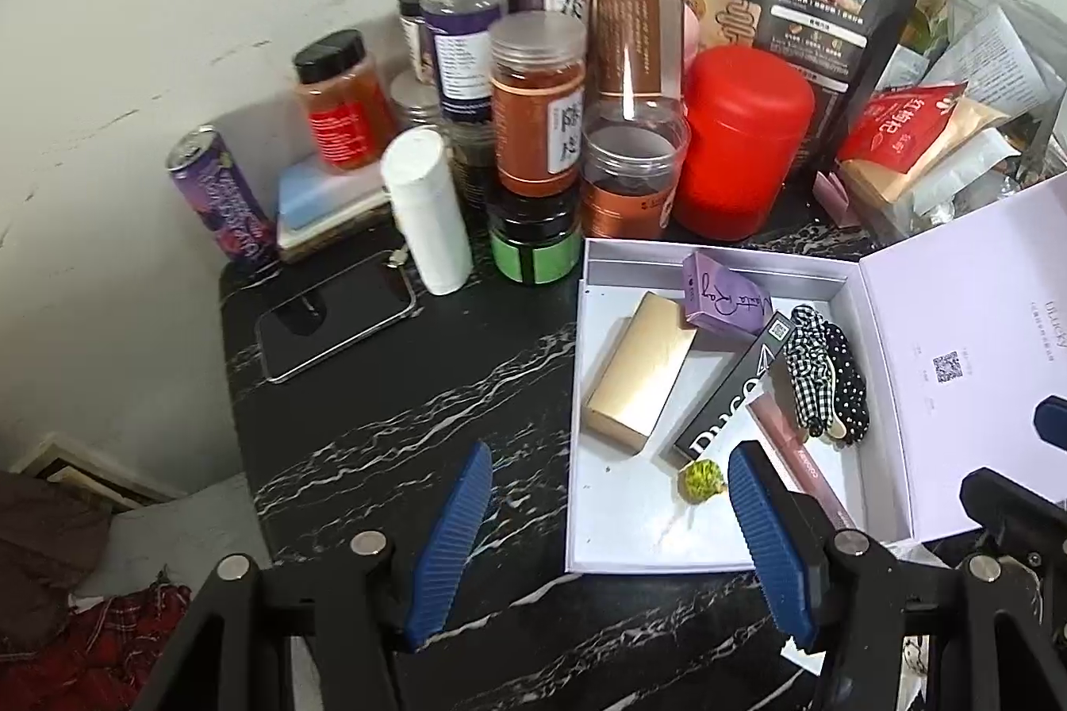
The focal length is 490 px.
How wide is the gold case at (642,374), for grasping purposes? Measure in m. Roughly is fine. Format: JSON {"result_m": 0.04}
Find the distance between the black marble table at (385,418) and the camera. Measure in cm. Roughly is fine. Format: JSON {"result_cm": 33}
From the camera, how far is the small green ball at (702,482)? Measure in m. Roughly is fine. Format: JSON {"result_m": 0.29}
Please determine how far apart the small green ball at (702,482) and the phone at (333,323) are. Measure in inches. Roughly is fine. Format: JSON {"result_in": 12}
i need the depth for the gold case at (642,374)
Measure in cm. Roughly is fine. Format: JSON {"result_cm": 31}
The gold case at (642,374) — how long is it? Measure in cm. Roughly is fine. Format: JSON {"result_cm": 10}
